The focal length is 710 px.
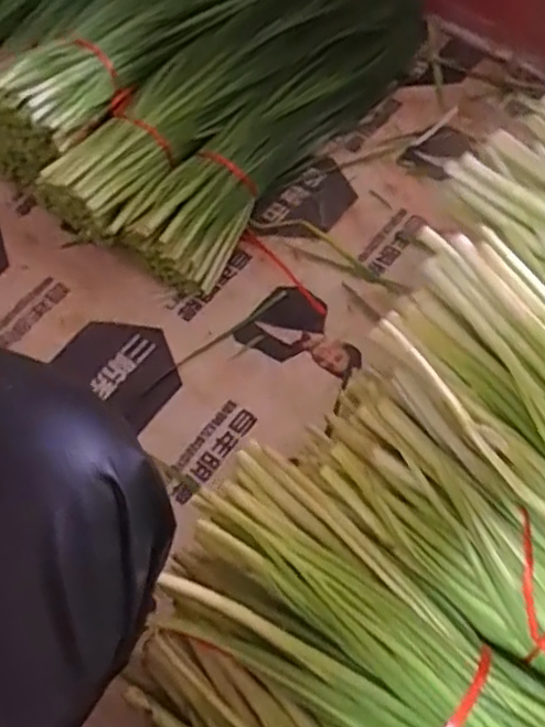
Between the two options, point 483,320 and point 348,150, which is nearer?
point 483,320

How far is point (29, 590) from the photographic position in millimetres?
285

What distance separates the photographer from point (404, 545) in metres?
0.384

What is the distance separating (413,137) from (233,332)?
1.125ft

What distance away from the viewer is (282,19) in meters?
0.806

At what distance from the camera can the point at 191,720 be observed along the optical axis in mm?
393

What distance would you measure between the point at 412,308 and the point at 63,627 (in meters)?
0.217

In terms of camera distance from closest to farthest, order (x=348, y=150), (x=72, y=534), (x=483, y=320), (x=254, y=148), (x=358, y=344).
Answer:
(x=72, y=534) < (x=483, y=320) < (x=358, y=344) < (x=254, y=148) < (x=348, y=150)

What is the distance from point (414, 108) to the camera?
0.848 meters

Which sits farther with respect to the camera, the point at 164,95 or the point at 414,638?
the point at 164,95

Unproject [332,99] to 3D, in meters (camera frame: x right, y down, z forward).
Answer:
(0.069, -0.304, 0.811)

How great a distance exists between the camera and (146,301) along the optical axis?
729mm

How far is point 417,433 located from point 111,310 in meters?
0.432

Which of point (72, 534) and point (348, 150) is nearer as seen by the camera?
point (72, 534)

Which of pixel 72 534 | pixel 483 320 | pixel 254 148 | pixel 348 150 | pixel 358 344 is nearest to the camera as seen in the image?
pixel 72 534

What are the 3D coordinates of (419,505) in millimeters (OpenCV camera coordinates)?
(82, 79, 397)

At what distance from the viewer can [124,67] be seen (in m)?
0.729

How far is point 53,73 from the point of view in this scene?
677 millimetres

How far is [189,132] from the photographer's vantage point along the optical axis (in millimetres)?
737

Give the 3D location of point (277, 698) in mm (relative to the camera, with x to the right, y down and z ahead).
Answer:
(3, 172, 369)

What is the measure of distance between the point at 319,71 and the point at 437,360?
0.569m

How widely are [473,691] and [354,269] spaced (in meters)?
0.471

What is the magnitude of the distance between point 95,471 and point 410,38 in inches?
31.01
